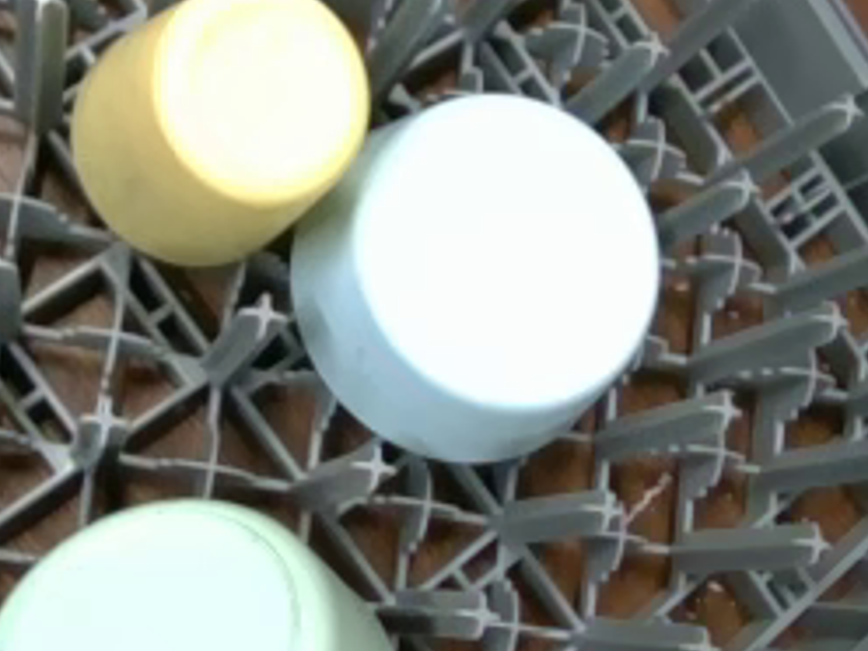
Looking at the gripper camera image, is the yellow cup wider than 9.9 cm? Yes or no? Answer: no
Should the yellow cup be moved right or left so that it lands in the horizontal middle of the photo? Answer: right
